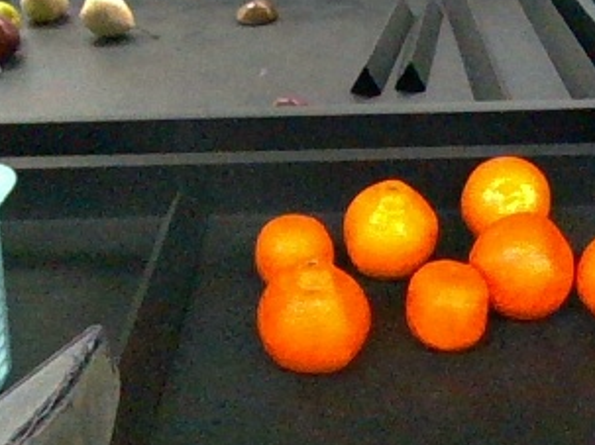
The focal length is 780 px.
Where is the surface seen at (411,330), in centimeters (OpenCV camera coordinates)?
(10.6, 9.9, 72.4)

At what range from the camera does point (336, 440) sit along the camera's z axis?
2.073ft

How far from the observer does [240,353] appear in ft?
2.359

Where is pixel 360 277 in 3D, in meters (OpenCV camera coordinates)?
(0.065, 0.055, 0.798)

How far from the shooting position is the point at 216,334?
0.744 m

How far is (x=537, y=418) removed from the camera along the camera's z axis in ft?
2.064

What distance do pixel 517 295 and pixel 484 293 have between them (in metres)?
0.035

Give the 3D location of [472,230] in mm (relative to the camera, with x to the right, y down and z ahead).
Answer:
(187, 8, 826)

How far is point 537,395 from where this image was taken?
65.1 cm

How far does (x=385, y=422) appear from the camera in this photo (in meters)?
0.641

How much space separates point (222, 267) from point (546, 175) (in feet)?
1.207

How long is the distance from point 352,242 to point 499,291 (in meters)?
0.155

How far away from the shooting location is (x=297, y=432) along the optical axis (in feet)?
2.101

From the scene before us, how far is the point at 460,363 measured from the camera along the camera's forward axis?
0.687 m

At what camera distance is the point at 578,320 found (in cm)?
72.0
